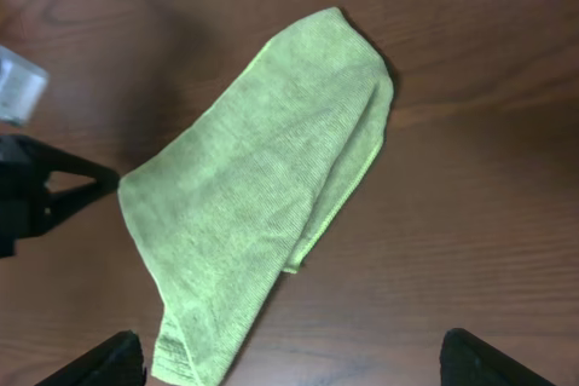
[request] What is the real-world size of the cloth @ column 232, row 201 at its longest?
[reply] 294mm.
